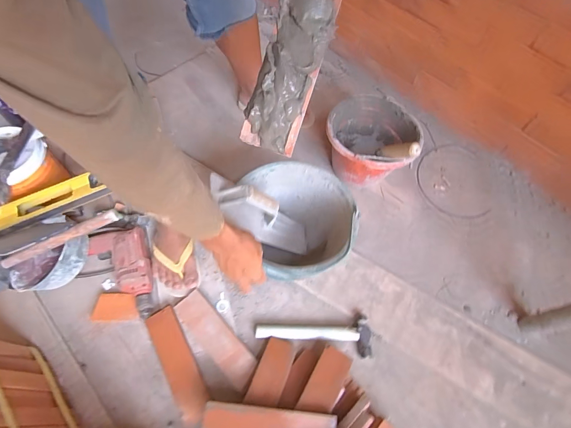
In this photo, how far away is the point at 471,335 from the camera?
72.2cm

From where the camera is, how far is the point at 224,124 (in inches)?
42.26

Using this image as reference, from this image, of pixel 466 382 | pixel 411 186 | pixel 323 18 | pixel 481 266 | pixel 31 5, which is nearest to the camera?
pixel 31 5

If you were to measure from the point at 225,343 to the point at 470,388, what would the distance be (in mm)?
527

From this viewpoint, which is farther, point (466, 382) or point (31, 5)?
point (466, 382)

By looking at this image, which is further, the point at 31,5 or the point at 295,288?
the point at 295,288

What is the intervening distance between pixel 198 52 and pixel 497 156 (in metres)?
1.035

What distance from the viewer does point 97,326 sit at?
713 mm

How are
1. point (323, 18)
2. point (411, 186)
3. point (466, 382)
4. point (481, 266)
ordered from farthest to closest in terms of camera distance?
point (411, 186)
point (481, 266)
point (466, 382)
point (323, 18)

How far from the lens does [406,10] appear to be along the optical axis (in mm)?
909

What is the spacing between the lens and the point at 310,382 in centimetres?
62.7

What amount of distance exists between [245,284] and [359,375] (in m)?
0.347

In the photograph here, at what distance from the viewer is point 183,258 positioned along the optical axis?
0.743m

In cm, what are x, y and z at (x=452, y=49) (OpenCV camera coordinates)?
(46.1, -45.3, 88.5)

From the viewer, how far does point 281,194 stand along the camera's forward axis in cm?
80.2

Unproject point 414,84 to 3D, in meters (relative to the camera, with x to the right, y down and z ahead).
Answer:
(0.409, -0.412, 1.022)

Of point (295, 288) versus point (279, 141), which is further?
point (295, 288)

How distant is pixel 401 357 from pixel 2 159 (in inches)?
38.27

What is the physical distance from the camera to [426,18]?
88.9 cm

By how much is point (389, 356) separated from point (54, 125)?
2.372 feet

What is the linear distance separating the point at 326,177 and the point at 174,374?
1.737ft

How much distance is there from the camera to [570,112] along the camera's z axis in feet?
2.601

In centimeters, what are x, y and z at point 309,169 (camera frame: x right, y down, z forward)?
(5.4, -10.1, 73.6)
